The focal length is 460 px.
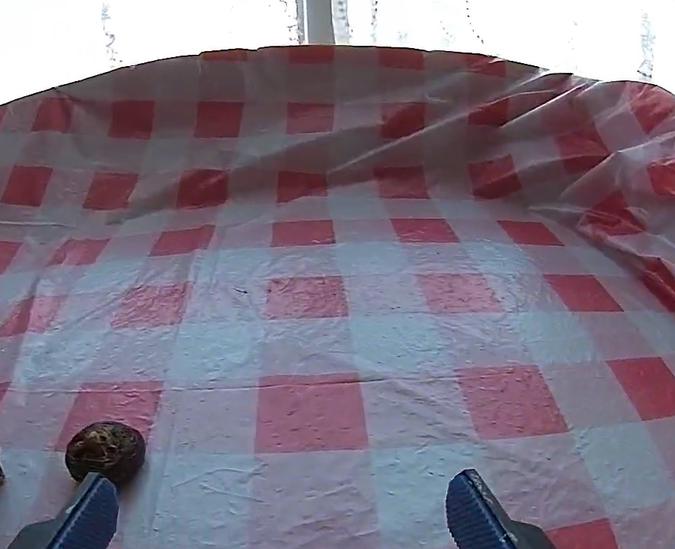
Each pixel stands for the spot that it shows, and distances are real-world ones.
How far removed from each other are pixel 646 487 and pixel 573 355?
0.11 m

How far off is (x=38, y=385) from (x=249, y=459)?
0.512ft

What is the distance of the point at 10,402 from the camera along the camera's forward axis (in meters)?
0.23

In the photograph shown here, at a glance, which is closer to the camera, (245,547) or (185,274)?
(245,547)

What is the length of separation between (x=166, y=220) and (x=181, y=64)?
0.22 meters

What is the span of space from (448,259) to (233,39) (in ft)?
1.65

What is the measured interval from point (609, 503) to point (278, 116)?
51.9 cm

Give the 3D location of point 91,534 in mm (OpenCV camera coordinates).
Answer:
(-54, 56, 79)

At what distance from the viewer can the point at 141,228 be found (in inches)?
17.72

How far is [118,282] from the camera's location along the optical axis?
13.99 inches

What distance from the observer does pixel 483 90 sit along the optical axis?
0.55 meters

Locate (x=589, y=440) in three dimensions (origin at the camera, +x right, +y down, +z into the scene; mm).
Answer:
(140, 82, 214)

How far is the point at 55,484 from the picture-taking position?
0.18 m

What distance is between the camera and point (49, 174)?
478 millimetres

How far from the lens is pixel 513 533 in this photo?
0.08 metres

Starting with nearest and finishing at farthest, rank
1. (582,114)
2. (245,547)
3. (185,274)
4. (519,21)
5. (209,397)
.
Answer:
(245,547) → (209,397) → (185,274) → (582,114) → (519,21)

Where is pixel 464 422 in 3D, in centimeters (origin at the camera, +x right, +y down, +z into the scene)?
(6.8, 7.5, 22.7)

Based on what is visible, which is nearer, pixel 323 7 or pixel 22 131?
pixel 22 131

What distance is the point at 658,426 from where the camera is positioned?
219mm

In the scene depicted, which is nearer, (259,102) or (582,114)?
(582,114)

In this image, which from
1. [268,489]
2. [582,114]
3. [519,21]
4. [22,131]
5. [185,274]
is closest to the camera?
[268,489]

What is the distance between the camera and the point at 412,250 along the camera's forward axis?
39.6cm

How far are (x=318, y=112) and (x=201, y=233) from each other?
0.23 meters
